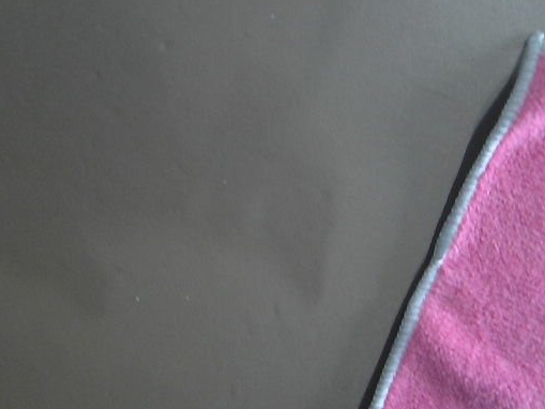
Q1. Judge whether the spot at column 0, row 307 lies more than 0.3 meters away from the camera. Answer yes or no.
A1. no

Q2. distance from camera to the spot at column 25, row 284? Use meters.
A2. about 0.205 meters

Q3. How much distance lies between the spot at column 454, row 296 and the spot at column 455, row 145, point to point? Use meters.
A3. about 0.067 meters

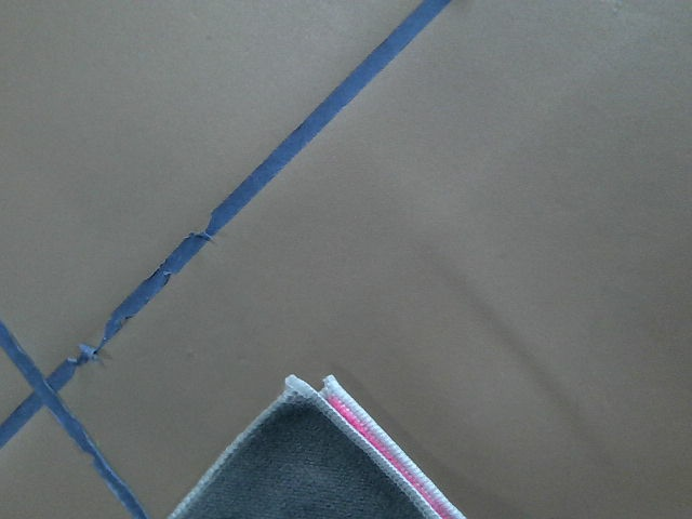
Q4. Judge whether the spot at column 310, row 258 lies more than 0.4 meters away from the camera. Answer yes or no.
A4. no

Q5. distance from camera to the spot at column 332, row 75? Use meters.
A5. about 0.258 meters

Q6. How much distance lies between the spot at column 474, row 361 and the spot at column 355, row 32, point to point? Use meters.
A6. about 0.176 meters

